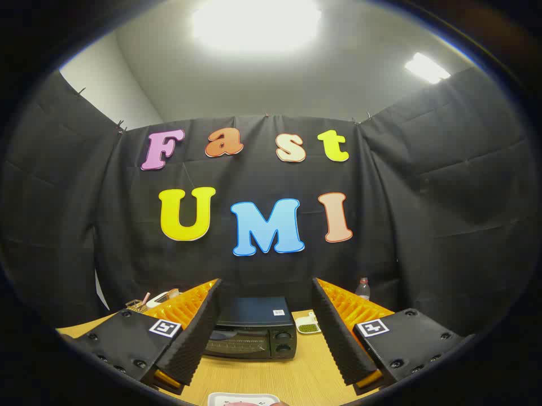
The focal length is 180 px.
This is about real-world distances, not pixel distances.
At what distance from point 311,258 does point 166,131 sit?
1331 millimetres

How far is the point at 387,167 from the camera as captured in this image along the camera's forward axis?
983 millimetres

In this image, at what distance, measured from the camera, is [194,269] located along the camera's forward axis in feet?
2.66

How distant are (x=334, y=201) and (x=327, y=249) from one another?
0.31 meters

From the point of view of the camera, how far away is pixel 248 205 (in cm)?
94.4

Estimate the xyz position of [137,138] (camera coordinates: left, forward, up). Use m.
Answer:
(0.974, 1.016, 0.553)

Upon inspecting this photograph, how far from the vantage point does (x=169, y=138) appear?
1.07 meters

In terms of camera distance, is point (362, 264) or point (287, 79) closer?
point (362, 264)

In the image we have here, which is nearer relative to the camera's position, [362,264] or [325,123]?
[362,264]

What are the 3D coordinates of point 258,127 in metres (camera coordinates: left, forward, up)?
(0.084, 1.135, 0.580)

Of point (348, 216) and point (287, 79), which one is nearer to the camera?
point (348, 216)

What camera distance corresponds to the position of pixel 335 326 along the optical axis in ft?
0.25

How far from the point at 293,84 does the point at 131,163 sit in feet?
6.85

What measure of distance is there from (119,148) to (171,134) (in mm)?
443

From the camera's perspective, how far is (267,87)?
1.94m

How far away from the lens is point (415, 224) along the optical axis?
0.75m

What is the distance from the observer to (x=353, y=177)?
3.549 feet

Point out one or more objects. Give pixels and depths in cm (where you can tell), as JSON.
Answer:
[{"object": "wooden table", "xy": [294, 378]}, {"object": "white plate", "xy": [244, 399]}, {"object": "small dish", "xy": [308, 327], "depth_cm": 56.0}, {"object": "black toaster oven", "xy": [252, 329], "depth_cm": 34.8}, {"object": "bottle", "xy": [363, 288], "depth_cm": 56.9}]
